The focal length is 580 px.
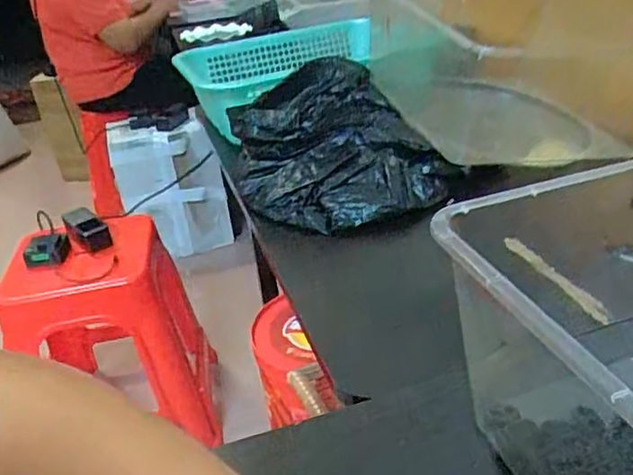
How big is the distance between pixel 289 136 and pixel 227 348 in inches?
44.10

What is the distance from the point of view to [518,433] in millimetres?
361

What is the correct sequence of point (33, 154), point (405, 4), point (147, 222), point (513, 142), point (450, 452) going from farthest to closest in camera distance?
point (33, 154) → point (147, 222) → point (513, 142) → point (405, 4) → point (450, 452)

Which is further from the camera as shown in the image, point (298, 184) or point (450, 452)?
point (298, 184)

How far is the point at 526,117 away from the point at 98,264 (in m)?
0.777

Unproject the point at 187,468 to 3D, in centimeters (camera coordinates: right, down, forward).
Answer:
(-5.3, 9.6, 24.1)

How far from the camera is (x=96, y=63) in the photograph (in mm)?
1737

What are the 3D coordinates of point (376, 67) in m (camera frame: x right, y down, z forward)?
(0.080, -0.227, 0.780)

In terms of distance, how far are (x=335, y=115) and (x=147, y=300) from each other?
0.581m

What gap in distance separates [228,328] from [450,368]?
131.9 cm

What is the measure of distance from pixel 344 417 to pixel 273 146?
356 millimetres

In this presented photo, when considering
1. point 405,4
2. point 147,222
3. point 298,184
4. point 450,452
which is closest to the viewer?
point 450,452

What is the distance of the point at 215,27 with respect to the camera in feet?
5.097

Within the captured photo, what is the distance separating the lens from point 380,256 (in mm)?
595

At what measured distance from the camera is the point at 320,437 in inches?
15.35

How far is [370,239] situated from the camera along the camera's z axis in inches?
23.06

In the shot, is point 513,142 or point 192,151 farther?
point 192,151

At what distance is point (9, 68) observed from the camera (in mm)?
2067

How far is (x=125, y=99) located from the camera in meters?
1.705

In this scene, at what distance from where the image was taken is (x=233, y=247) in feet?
6.073

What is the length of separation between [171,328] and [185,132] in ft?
1.991

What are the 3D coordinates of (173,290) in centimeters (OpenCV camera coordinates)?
(-30.7, 11.3, 125.4)

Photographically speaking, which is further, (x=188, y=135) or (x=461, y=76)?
(x=188, y=135)
